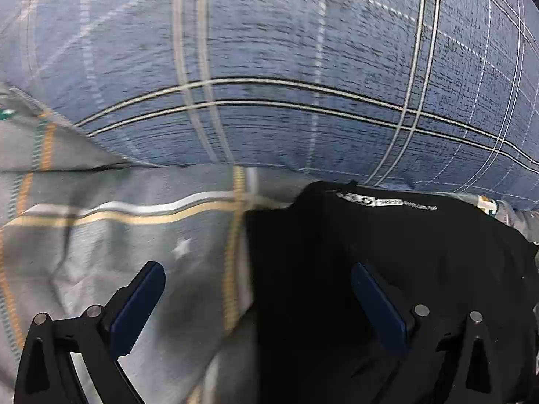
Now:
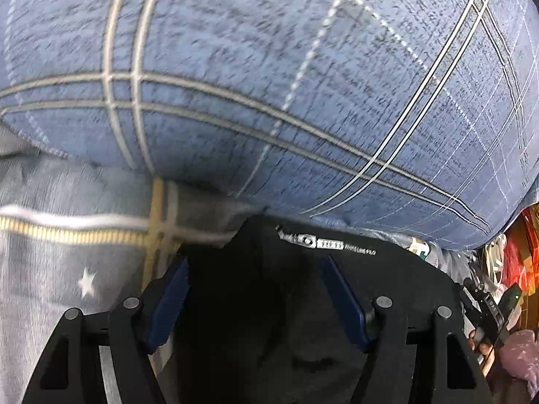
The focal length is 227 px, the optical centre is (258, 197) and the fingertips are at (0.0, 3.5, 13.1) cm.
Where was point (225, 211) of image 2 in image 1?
[297, 181]
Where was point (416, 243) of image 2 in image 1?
[483, 201]
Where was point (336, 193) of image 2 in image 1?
[387, 150]
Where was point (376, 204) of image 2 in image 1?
[427, 156]
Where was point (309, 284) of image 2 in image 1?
[372, 241]
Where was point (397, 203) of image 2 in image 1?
[447, 151]
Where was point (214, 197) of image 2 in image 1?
[288, 173]
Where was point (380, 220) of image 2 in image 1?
[440, 177]
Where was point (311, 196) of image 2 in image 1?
[368, 158]
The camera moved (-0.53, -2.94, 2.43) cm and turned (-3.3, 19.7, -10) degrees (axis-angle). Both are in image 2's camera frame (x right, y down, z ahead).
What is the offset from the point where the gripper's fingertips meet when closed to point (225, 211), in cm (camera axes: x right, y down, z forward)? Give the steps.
Match in image 1: (297, 181)
Lens distortion: small
Corrected for the turn = (297, 181) rotated by (3.3, -19.7, 10) degrees = (222, 168)
Shift in y = 168 - 211 = -43 px
Pixels from centre = 168 - 197 = -29 px
Depth = (focal length * move down - pixels from centre * move ahead) / shift = (227 * (-2.94) - (-29) * 2.43) / (-43) = (-667.38 - (-70.47)) / (-43) = -596.91 / (-43) = 13.9 cm
Right of the camera = (x - centre x) * depth / focal length = (225 - 258) * 13.9 / 227 = -2.0 cm
Down from the camera = (y - centre y) * depth / focal length = (211 - 197) * 13.9 / 227 = 0.9 cm
From the fingertips = (right, down, depth) - fingertips = (-2.0, 0.9, 13.9) - (0.0, 3.5, 13.1) = (-2.0, -2.6, 0.8) cm
Is that point where the fingertips would close? no
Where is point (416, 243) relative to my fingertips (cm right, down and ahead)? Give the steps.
Match in image 1: (483, 201)
Lens distortion: too large to triangulate
Estimated depth ≈ 25.7 cm
Right of the camera ≈ 22.3 cm
Down from the camera ≈ 6.6 cm
From the fingertips = (right, down, depth) - fingertips = (22.3, 6.6, 25.7) - (0.0, 3.5, 13.1) = (22.3, 3.1, 12.6) cm
Is that point where the fingertips would close? no
